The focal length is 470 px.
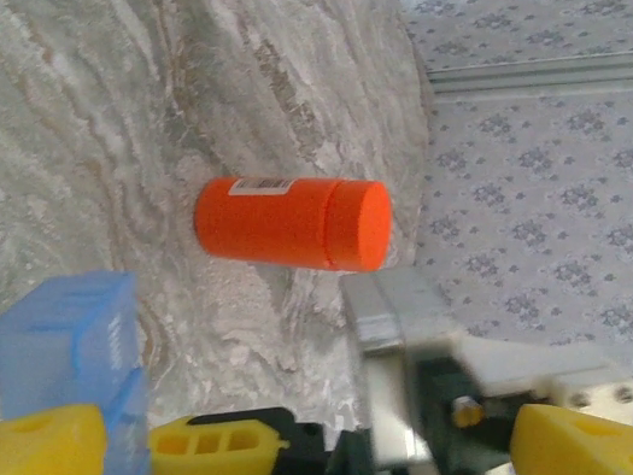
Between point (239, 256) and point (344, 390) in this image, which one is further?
point (344, 390)

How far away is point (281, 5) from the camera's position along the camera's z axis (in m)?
0.362

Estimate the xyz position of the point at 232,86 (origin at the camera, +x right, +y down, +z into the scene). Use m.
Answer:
(-0.056, -0.100, 0.315)

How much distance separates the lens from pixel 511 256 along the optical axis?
748mm

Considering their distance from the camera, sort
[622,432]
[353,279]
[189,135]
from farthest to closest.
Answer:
1. [189,135]
2. [353,279]
3. [622,432]

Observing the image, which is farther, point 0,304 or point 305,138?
point 305,138

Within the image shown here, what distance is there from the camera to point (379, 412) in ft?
0.360

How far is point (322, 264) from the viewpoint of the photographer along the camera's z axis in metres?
0.262

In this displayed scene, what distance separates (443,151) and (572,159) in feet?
0.642

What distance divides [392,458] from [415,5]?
640 millimetres

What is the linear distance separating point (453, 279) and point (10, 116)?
2.293 feet

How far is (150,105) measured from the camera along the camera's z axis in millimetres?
252

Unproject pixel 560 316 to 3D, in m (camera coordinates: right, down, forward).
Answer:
(0.363, 0.118, 0.708)

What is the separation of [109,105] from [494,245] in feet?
2.167

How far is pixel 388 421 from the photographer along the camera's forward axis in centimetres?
11.0

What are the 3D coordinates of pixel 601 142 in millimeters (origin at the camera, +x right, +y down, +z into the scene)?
(424, -141, 716)

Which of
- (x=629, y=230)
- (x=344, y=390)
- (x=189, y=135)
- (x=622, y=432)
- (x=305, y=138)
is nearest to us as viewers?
(x=622, y=432)

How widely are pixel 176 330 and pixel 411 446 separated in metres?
0.201

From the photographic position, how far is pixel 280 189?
0.269 metres

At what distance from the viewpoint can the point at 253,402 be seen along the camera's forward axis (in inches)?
14.33

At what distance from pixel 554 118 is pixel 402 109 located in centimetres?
27.7

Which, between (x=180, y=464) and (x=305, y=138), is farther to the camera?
(x=305, y=138)

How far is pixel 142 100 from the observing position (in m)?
0.248
